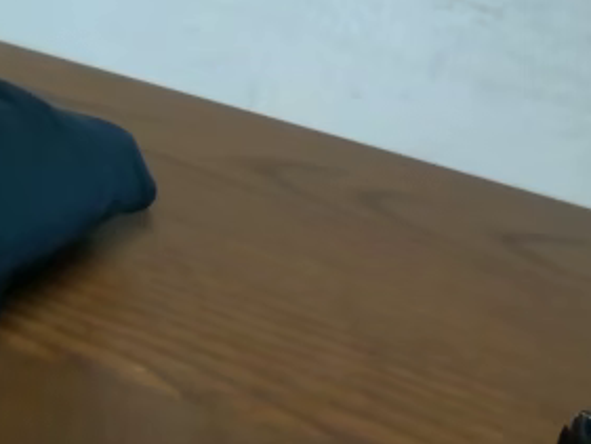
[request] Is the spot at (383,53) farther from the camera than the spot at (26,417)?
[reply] yep
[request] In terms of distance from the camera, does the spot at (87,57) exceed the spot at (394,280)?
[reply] yep
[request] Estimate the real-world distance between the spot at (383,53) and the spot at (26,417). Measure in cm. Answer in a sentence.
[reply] A string stretched from the spot at (383,53) to the spot at (26,417) would measure 42.0cm.
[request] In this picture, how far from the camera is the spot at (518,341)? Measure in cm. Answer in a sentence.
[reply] The spot at (518,341) is at a depth of 43.2cm.
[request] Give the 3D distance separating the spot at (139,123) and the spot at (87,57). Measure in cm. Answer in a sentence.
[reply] distance from the spot at (139,123) to the spot at (87,57) is roughly 11.6cm
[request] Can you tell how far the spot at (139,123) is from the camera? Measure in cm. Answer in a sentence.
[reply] Relative to the camera, the spot at (139,123) sits at a depth of 53.8cm.
